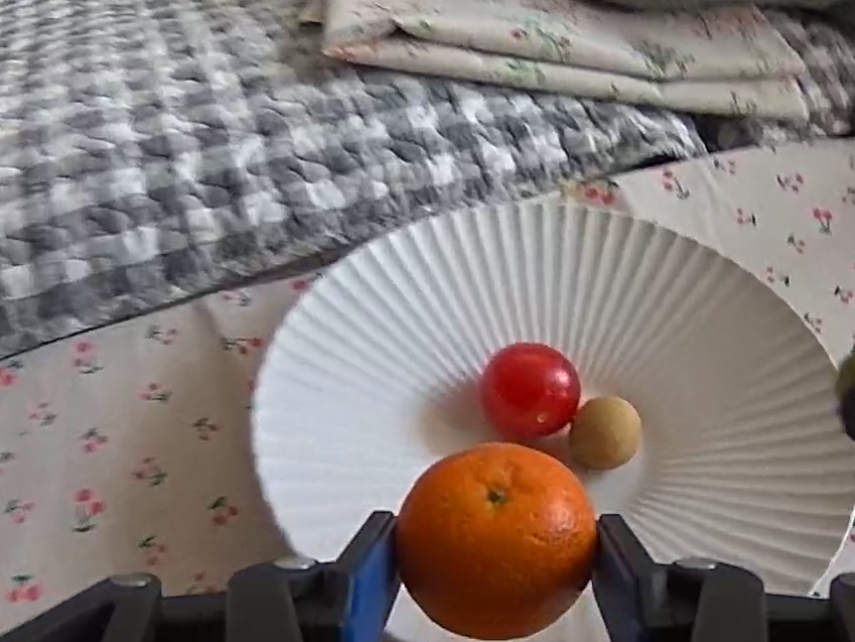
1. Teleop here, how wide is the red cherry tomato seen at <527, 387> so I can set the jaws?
3.7 cm
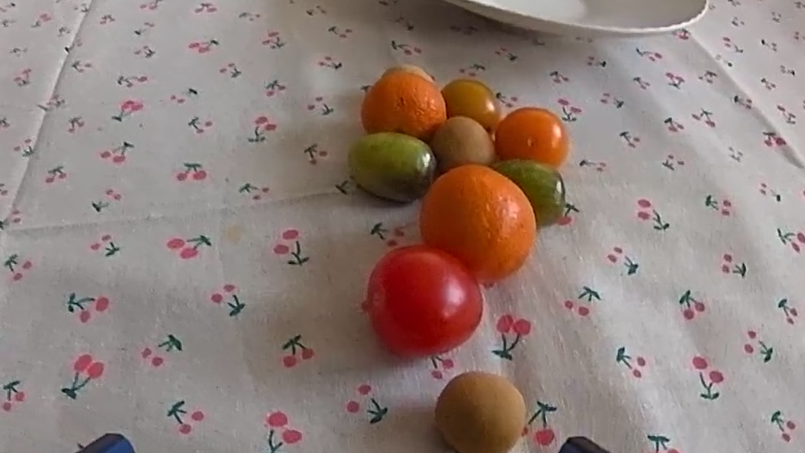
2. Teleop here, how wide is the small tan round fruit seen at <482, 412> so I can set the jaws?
2.8 cm
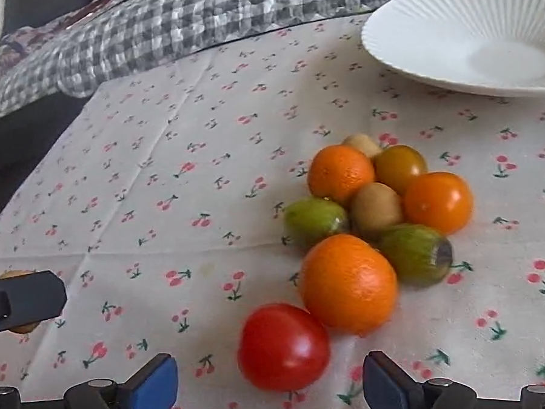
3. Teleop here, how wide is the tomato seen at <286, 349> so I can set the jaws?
3.7 cm
